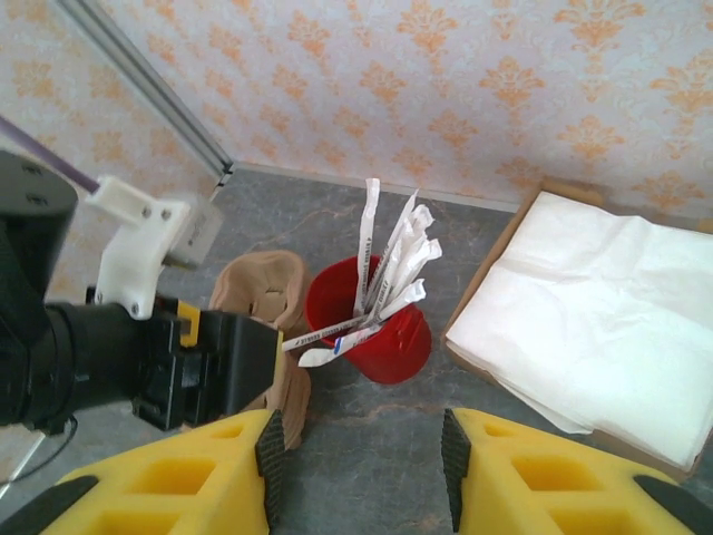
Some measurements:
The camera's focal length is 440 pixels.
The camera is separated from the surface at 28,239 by 15.3 centimetres.
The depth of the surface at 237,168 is 80.7 centimetres.
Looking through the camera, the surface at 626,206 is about 45.7 centimetres away.
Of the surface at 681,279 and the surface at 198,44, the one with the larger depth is the surface at 198,44.
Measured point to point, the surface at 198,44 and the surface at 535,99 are 44.0 centimetres apart.
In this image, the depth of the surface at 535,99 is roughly 40.9 centimetres.
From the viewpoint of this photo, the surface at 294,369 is 42.6 centimetres away.
